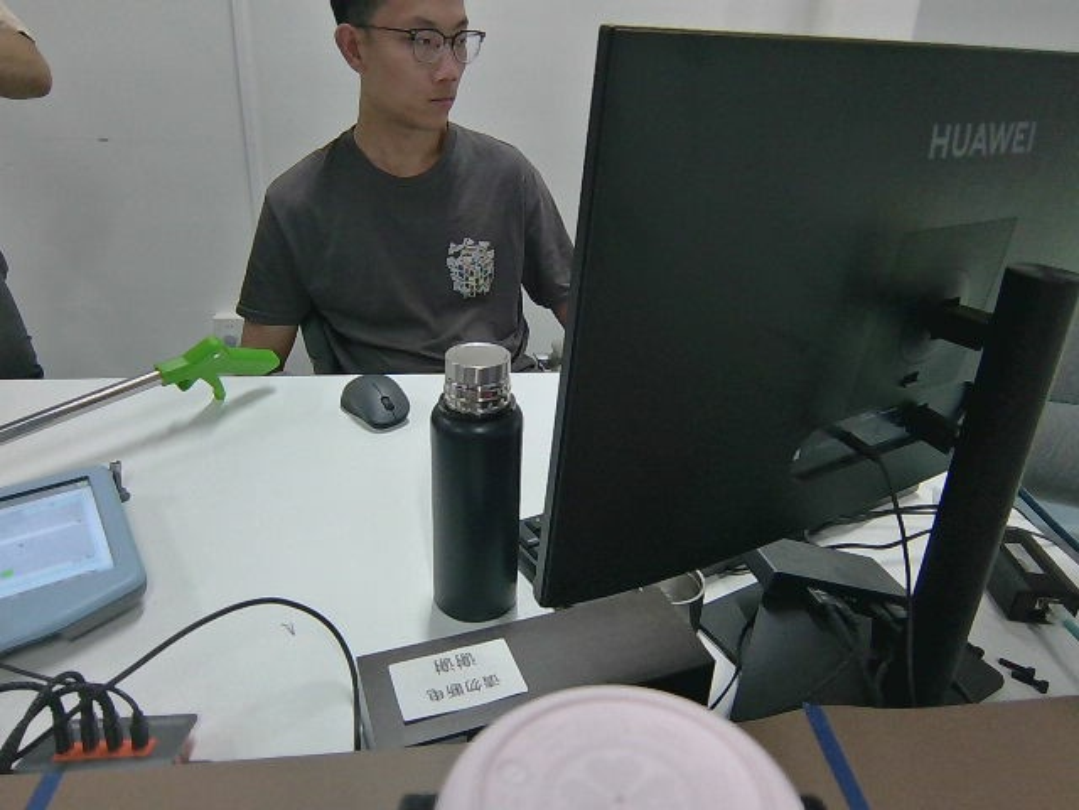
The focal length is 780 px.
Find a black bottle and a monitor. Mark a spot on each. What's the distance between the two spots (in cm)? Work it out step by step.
Black bottle: at (477, 421), depth ≈ 56.9 cm
Monitor: at (811, 210), depth ≈ 40.4 cm
Difference in the image plane ≈ 21.8 cm
Depth difference = 56.9 - 40.4 = 16.5 cm
Distance = sqrt(difference in the image plane^2 + depth difference^2) = sqrt(21.8^2 + 16.5^2) = 27.3 cm
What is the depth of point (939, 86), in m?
0.416
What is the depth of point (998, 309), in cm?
44.8
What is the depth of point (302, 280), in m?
1.256
